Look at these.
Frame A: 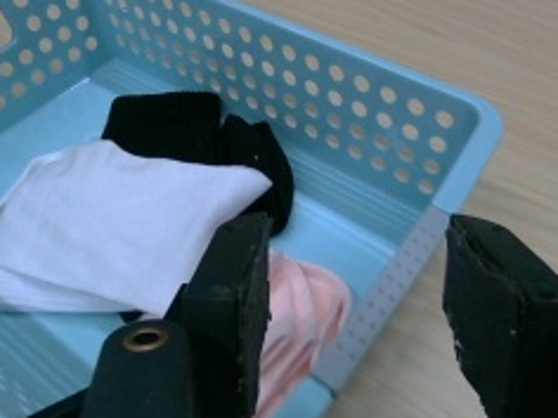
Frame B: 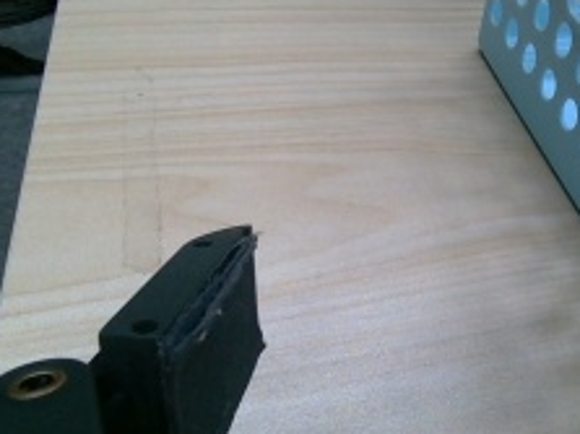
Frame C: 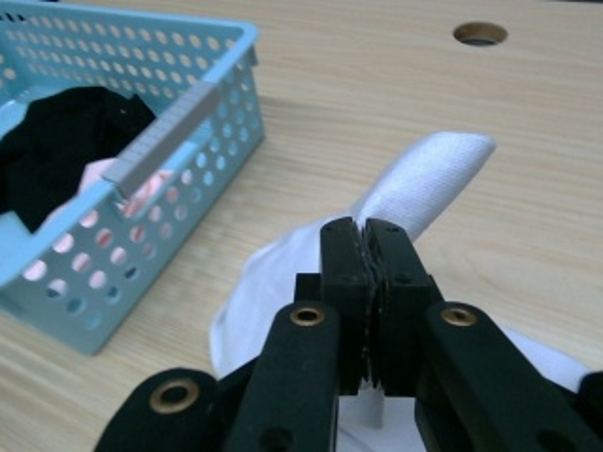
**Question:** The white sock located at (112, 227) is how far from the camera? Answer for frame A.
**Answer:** 25 centimeters

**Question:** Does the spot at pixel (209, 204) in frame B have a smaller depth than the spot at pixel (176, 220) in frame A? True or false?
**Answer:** True

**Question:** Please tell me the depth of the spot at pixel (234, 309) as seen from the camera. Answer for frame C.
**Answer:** 22 centimeters

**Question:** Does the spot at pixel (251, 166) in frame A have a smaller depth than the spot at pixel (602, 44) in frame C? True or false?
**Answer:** True

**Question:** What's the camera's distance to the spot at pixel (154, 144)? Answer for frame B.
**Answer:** 19 centimeters

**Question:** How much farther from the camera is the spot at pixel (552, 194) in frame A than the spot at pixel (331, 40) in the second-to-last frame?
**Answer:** 6 centimeters

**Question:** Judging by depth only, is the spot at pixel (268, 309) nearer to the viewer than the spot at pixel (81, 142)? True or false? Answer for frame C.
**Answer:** True

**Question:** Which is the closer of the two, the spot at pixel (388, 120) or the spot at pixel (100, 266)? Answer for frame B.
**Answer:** The spot at pixel (100, 266)

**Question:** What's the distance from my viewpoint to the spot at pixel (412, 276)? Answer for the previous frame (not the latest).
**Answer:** 15 centimeters

